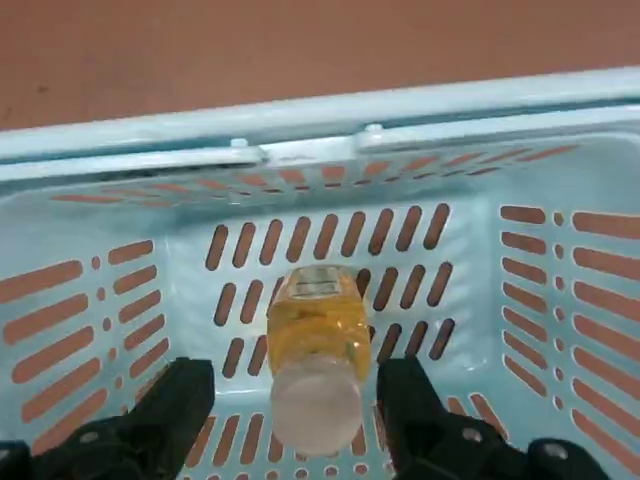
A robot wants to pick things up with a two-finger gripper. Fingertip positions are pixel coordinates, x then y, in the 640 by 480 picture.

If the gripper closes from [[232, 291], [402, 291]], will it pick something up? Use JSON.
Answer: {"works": false, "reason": "misses"}

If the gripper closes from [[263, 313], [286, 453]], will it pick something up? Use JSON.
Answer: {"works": true}

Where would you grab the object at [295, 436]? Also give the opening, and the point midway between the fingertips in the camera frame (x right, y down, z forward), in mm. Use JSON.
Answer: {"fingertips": [[255, 364], [381, 372]], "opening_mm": 60, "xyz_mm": [-2, 59, 184]}

